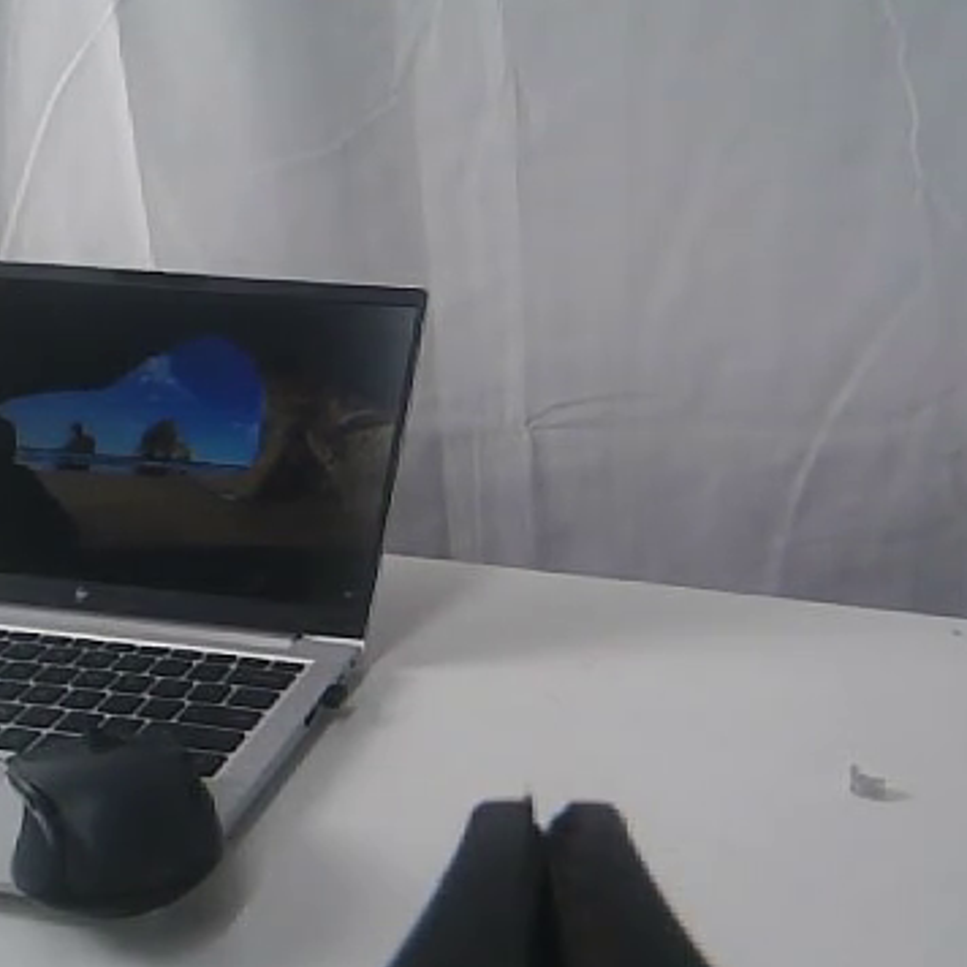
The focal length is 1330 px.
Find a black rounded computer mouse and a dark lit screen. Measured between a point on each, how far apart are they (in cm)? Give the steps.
Black rounded computer mouse: pixel (112, 818), depth ≈ 45.7 cm
Dark lit screen: pixel (69, 598), depth ≈ 67.9 cm
Difference in the image plane ≈ 11.2 cm
Depth difference = 67.9 - 45.7 = 22.2 cm
Distance = √(difference in the image plane² + depth difference²) = √(11.2² + 22.2²) = 24.9 cm
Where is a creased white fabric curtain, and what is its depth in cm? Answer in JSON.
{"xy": [889, 248], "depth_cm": 76.3}
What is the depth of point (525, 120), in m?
0.789
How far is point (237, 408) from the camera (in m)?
0.699
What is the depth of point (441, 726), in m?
0.605
